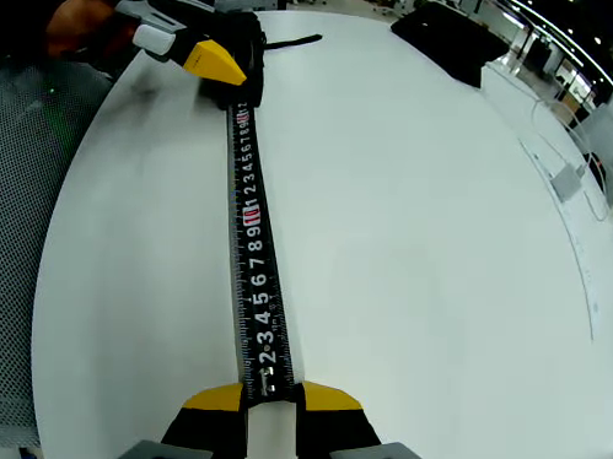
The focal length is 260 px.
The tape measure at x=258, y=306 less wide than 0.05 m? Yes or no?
Yes
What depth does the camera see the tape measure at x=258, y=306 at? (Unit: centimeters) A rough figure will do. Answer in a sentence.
The tape measure at x=258, y=306 has a depth from the camera of 12 cm.
